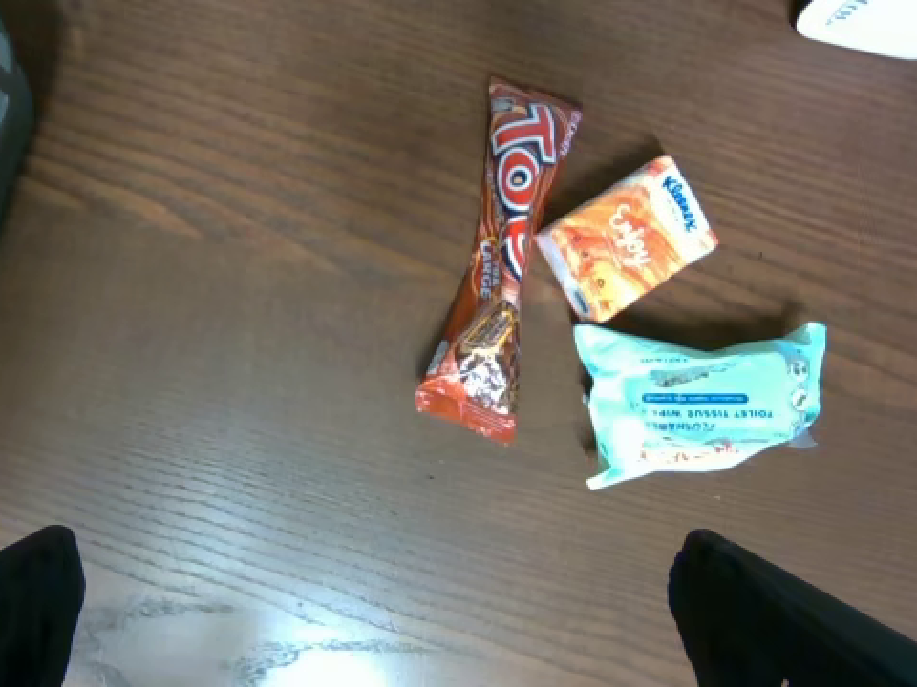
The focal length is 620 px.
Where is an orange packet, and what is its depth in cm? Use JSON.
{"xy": [618, 247], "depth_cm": 29.7}
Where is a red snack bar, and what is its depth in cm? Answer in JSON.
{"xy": [469, 388], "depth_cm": 30.0}
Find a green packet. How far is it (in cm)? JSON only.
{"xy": [694, 407], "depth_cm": 28.7}
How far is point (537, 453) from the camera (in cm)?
32.7
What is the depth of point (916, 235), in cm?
33.4
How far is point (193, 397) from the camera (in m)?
0.319
